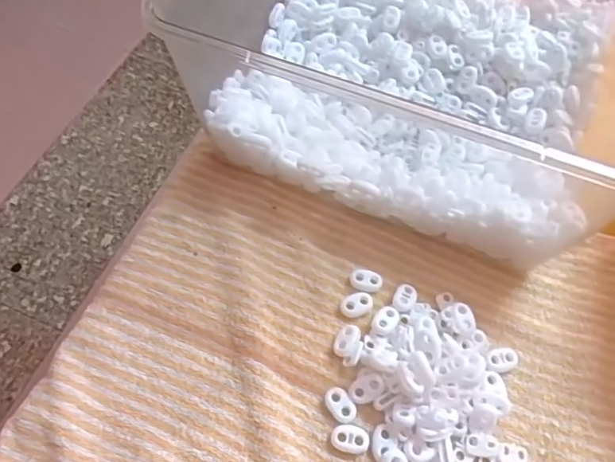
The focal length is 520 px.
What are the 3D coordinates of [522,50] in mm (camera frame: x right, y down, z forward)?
(169, -142, 412)

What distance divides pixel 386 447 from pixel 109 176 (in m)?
0.86

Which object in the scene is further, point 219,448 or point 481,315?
point 481,315

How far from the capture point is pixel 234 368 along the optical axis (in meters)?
0.33

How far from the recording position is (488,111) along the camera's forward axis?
1.360 ft

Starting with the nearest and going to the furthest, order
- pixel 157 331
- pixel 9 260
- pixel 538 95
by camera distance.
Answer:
pixel 157 331, pixel 538 95, pixel 9 260

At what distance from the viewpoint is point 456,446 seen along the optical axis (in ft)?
1.03

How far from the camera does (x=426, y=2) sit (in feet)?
1.44

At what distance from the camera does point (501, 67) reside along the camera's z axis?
0.42m

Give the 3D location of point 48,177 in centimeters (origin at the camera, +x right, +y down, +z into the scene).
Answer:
(-50.9, -10.5, 102.5)

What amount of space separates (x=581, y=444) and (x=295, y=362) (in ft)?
0.59

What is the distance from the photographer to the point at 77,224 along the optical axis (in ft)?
3.16

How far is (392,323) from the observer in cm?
34.4

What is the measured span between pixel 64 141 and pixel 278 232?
85.1 centimetres

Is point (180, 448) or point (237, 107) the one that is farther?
point (237, 107)

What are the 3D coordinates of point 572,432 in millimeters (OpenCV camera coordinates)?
(163, 124, 322)

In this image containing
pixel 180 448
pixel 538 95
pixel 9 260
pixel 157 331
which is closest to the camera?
pixel 180 448

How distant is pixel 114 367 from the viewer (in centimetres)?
33.2

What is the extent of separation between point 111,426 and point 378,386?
0.16 meters

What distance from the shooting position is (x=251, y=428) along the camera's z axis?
1.033ft

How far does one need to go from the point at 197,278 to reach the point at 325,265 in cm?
9.1

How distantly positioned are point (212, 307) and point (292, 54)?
0.22m

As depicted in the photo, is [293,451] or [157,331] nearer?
[293,451]
